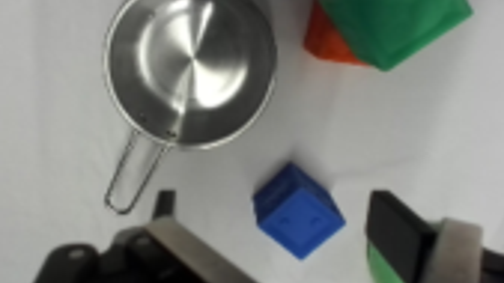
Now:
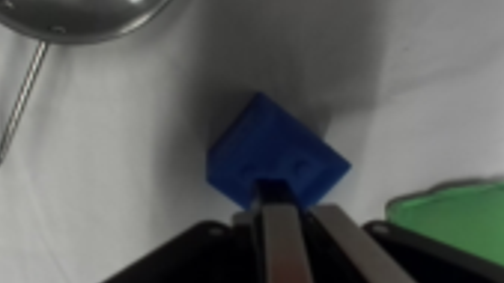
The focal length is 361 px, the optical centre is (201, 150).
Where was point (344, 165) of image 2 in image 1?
[341, 221]
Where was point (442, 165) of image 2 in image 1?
hidden
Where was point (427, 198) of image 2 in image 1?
hidden
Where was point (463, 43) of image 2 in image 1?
[424, 140]
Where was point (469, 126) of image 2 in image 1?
[424, 189]
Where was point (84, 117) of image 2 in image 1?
[173, 173]
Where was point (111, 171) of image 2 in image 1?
[188, 205]
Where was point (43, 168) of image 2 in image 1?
[143, 202]
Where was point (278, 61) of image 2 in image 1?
[303, 145]
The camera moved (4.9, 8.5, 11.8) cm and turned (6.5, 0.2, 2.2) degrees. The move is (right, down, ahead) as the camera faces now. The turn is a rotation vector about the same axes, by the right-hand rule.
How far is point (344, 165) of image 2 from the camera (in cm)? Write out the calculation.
Same point in image 1: (341, 221)
Lens distortion: small
With the camera's turn undone = (341, 221) rotated by (-6.5, -0.2, -2.2) degrees = (347, 259)
Disparity in y = 259 - 165 = 94 px
Pixels from centre = 259 - 150 = 109 px
Depth = (focal length · move down - pixels from centre · move ahead) / disparity = (361 · 8.5 - 109 · 11.8) / 94 = (3068.5 - 1286.2) / 94 = 1782.3 / 94 = 19.0 cm
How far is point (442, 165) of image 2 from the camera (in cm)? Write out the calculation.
Same point in image 1: hidden, so can't triangulate
Depth ≈ 23.6 cm
